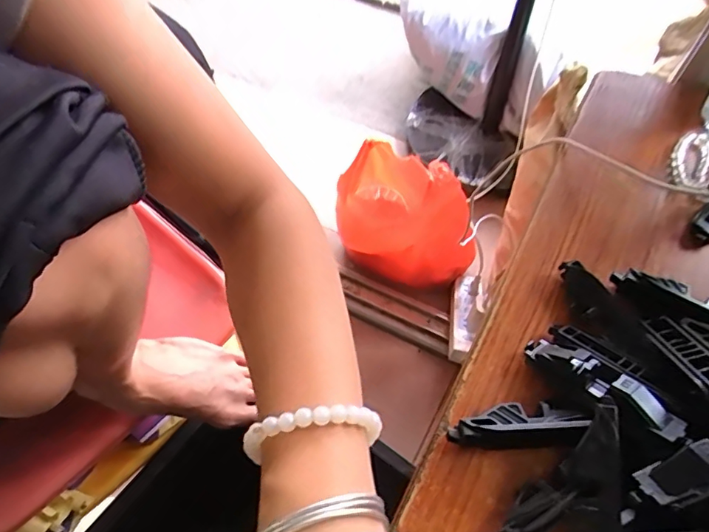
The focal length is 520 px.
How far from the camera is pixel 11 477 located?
16.74 inches

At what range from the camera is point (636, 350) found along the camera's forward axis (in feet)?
0.90

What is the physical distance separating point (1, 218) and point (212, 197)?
125 mm

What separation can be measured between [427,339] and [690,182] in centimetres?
60.8

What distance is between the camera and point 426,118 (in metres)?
1.20

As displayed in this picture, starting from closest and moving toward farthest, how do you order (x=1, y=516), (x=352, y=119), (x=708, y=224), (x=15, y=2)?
1. (x=15, y=2)
2. (x=708, y=224)
3. (x=1, y=516)
4. (x=352, y=119)

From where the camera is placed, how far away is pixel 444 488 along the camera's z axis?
0.25 m

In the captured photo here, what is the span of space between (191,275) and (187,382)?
0.14 metres

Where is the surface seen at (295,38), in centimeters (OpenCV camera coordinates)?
(-18.4, -70.1, 165.1)

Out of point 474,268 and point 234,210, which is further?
point 474,268

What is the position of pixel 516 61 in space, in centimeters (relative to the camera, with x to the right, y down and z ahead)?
(32.2, -40.4, 108.3)

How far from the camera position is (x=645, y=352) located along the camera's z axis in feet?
0.89

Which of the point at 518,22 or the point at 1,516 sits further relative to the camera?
the point at 518,22

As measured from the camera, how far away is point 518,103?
1.14 meters

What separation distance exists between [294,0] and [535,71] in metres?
0.88

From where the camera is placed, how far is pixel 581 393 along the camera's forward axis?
0.26 meters

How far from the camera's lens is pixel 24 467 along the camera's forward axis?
0.43 meters

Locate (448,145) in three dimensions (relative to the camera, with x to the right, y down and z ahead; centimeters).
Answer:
(20.5, -26.1, 117.1)

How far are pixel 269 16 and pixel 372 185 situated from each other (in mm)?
1002

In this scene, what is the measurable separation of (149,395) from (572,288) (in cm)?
34.9

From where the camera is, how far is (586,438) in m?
0.23

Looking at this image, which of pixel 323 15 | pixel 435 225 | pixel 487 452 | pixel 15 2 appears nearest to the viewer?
pixel 15 2

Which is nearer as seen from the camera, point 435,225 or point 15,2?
point 15,2
